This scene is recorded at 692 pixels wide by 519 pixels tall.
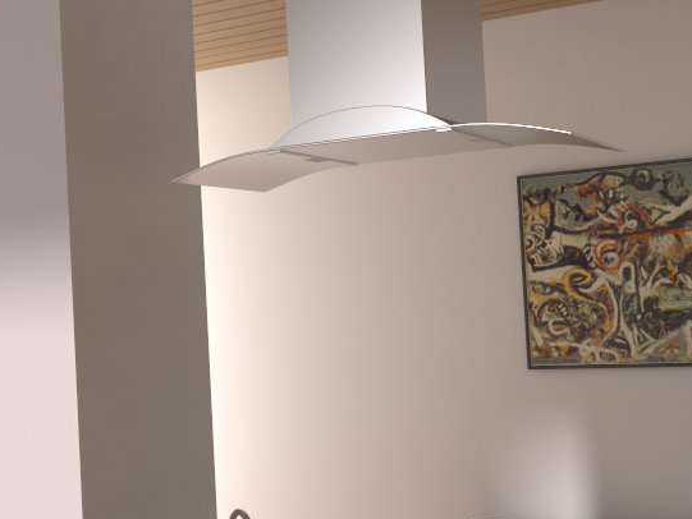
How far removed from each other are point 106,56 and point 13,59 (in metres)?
0.17

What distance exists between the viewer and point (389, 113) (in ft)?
5.86

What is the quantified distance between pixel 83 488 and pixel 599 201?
9.82ft

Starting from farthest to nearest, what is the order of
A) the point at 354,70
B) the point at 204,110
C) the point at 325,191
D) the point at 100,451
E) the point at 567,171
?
1. the point at 204,110
2. the point at 325,191
3. the point at 567,171
4. the point at 100,451
5. the point at 354,70

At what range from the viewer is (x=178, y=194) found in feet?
7.55

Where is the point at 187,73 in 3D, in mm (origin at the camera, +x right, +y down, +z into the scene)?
(-329, -386, 2356)

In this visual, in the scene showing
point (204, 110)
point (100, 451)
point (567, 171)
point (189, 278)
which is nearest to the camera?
point (100, 451)

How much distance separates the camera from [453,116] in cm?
185

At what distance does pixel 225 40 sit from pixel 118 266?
2.93 m

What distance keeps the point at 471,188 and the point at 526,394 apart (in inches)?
35.2

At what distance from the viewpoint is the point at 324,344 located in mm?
5157

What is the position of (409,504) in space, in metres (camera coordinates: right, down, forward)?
(0.28, 1.07, 4.94)

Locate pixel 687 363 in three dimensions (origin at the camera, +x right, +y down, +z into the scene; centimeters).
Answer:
(131, 40, 435)

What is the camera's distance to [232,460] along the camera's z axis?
5.40 meters

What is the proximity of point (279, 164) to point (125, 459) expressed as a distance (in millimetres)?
621

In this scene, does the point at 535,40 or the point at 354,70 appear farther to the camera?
the point at 535,40

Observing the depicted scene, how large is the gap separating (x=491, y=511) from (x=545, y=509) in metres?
0.24

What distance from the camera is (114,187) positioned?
2132 mm

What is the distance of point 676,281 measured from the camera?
4379 millimetres

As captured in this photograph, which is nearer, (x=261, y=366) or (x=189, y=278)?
(x=189, y=278)

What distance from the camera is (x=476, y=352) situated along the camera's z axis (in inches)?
189

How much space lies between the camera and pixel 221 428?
543 cm

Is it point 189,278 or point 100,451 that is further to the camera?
point 189,278
